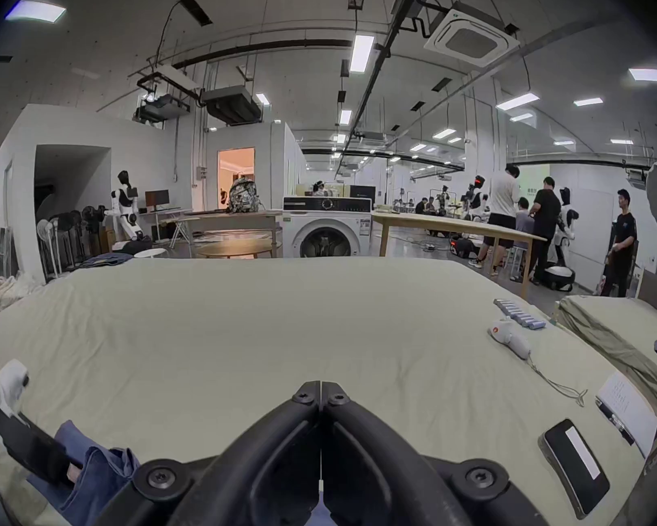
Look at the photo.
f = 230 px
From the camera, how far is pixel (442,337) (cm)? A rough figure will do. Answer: The camera is 43 cm from pixel (442,337).
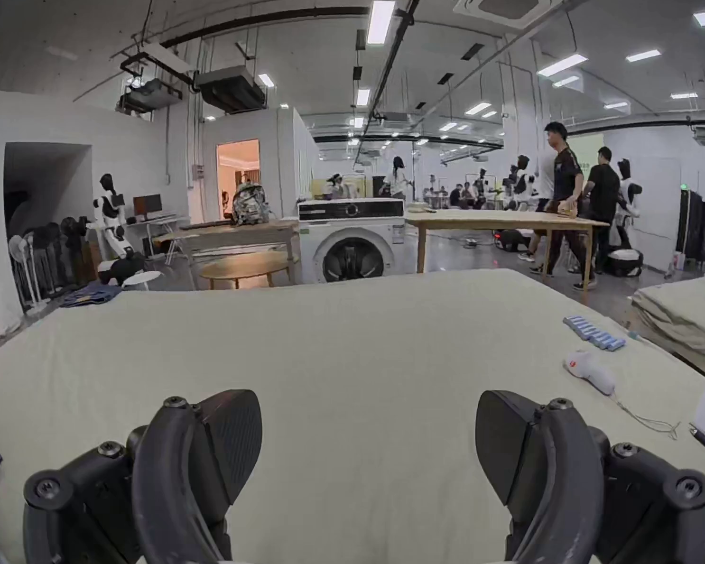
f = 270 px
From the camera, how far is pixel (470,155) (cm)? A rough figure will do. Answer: The camera is 735 cm from pixel (470,155).
